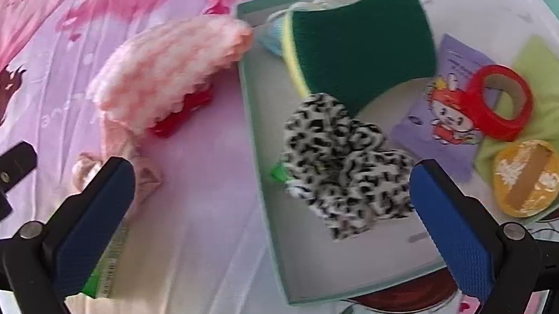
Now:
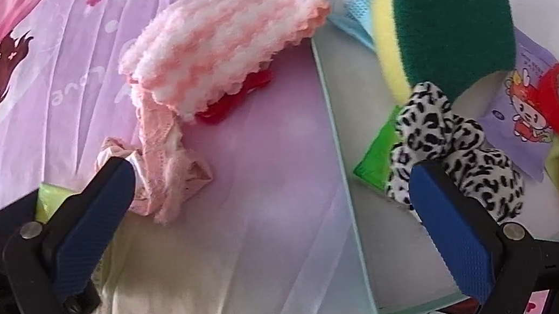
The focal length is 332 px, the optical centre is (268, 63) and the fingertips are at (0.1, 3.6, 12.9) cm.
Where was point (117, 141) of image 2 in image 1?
[88, 155]
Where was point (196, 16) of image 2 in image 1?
[142, 49]
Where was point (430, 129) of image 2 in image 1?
[316, 133]
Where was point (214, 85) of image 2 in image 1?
[157, 105]
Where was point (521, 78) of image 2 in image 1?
[445, 83]
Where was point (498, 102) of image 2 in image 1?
[416, 108]
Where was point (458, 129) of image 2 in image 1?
[354, 133]
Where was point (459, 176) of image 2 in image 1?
[353, 174]
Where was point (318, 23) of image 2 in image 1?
[244, 48]
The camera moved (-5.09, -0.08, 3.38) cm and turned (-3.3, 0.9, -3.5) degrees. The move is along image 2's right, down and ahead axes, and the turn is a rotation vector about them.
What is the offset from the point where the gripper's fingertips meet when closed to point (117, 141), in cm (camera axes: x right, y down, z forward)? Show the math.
Same point in image 1: (88, 155)
Lens distortion: too large to triangulate
Estimated depth: about 19.0 cm
Right of the camera: about -9.6 cm
Down from the camera: about 4.9 cm
Offset = (right, down, depth) - fingertips = (-9.6, 4.9, 19.0) - (0.1, 3.6, 12.9) = (-9.7, 1.3, 6.1) cm
Is that point where the fingertips would close? no
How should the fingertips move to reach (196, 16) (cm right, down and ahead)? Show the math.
Same point in image 1: (142, 49)
Lens distortion: too large to triangulate
Estimated depth: about 18.5 cm
Right of the camera = (x - centre x) * depth / focal length = (196 - 268) * 18.5 / 332 = -4.0 cm
Down from the camera = (y - centre y) * depth / focal length = (16 - 63) * 18.5 / 332 = -2.6 cm
Offset = (right, down, depth) - fingertips = (-4.0, -2.6, 18.5) - (0.1, 3.6, 12.9) = (-4.1, -6.2, 5.6) cm
Is that point where the fingertips would close? no
